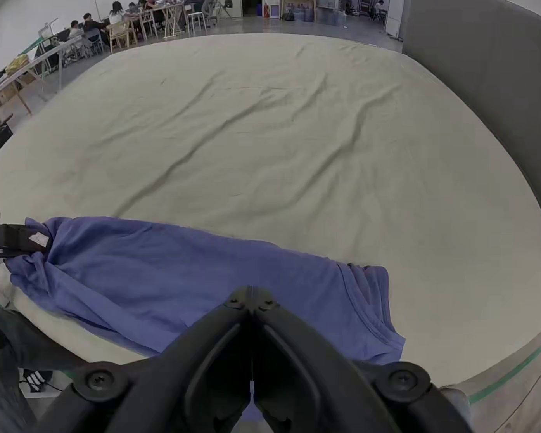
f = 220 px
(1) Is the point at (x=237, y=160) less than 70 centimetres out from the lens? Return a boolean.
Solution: true
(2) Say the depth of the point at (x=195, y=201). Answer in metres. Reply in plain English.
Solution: The camera is separated from the point at (x=195, y=201) by 0.299 metres.
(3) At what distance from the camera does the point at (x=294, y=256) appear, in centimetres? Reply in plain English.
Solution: From where the picture was taken, the point at (x=294, y=256) is about 25.5 centimetres away.
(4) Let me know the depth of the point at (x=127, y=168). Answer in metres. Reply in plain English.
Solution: From the viewpoint of this photo, the point at (x=127, y=168) is 0.333 metres away.
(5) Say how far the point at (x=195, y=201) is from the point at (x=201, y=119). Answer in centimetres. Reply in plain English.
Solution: The real-world distance between the point at (x=195, y=201) and the point at (x=201, y=119) is approximately 21.9 centimetres.
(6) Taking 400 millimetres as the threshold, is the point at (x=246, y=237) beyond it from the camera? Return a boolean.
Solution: false
